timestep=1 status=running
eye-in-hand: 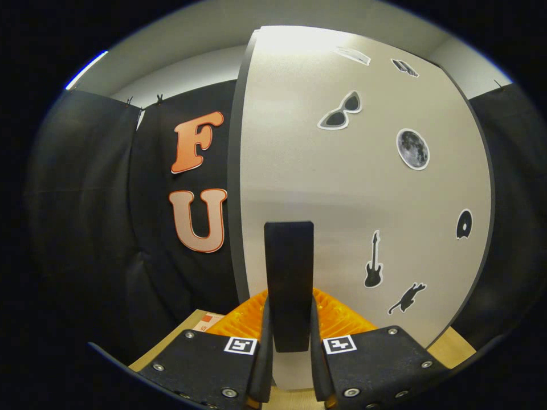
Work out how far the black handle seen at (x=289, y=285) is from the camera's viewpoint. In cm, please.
10.7
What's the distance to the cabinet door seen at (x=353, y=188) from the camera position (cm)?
14.6
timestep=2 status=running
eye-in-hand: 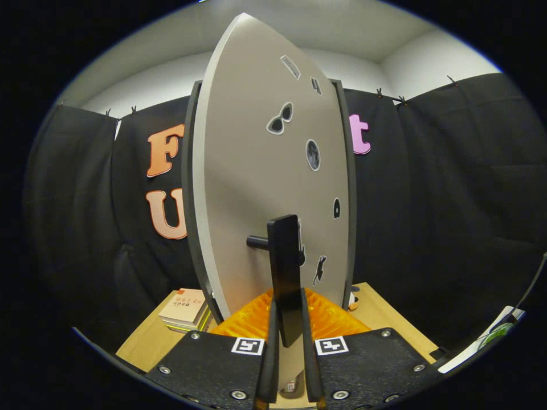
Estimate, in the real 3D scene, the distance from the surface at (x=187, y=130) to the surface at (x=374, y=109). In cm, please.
112.9
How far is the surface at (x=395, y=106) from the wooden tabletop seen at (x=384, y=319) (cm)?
145.2
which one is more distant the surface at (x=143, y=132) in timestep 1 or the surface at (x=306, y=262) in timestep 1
surface at (x=143, y=132) in timestep 1
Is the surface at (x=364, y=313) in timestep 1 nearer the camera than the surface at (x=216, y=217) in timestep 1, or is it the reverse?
surface at (x=364, y=313) in timestep 1
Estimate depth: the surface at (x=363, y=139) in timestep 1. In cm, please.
14.4
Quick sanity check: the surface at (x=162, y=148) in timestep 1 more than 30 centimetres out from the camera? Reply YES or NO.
YES
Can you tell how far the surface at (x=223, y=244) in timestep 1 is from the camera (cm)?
70.3
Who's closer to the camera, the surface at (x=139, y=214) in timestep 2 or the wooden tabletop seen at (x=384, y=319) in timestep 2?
wooden tabletop seen at (x=384, y=319) in timestep 2
